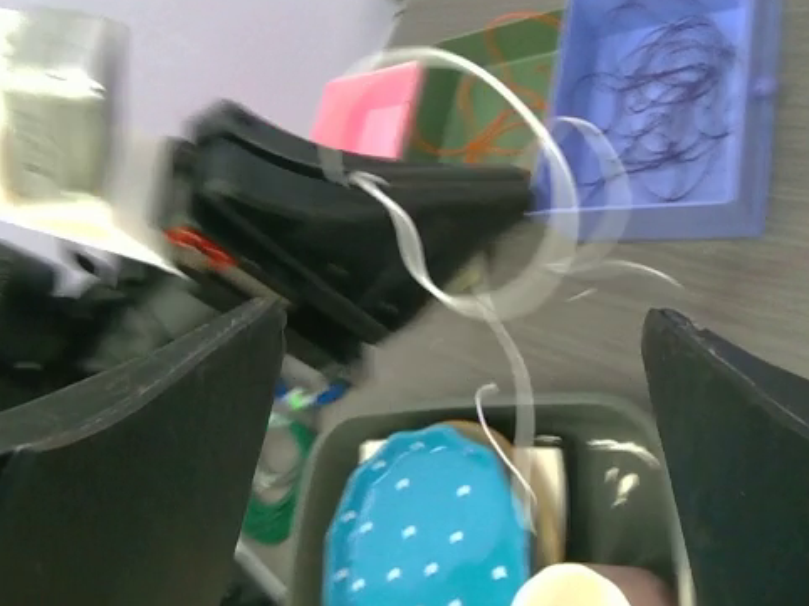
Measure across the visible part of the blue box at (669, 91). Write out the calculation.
Actual span: about 18.1 cm
Edges: (553, 91), (776, 91)
Span in the image = 776 - 553 = 223 px
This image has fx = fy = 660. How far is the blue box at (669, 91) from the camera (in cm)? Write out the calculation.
Depth = focal length * actual span / span in the image = 660 * 18.1 / 223 = 53.6 cm
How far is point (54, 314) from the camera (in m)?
0.23
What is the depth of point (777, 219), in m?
0.49
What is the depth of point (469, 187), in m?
0.25
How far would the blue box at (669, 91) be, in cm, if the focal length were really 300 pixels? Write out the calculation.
Depth = focal length * actual span / span in the image = 300 * 18.1 / 223 = 24.3 cm
